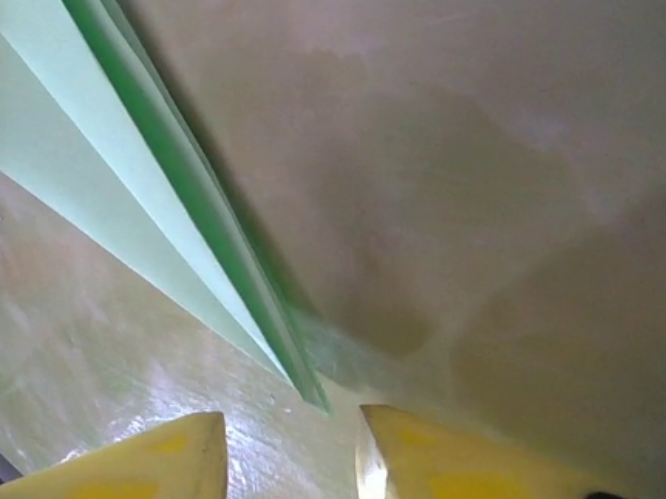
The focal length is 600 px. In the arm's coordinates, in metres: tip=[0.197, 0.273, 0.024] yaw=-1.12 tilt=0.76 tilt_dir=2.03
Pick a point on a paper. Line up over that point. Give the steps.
Paper: pixel (30, 95)
Spot straight below the gripper: (343, 391)
Error right in the picture ≈ -0.086 m
Error up in the picture ≈ 0.038 m
Picture right, in the arm's axes = (cos(yaw), sin(yaw)) = (cos(-1.12), sin(-1.12)) = (0.436, -0.900)
Picture up, in the arm's axes = (-sin(yaw), cos(yaw)) = (0.900, 0.436)
Move = error right × picture right + error up × picture up = -0.086 × (0.436, -0.900) + 0.038 × (0.900, 0.436) = (-0.003, 0.094) m
Target = tip + move = (0.197, 0.273) + (-0.003, 0.094) = (0.194, 0.367) m
Distance to move = √((-0.003)² + 0.094²) = 0.094 m
Lined up already (within 0.02 m)? 0.094 ≥ 0.02, so no
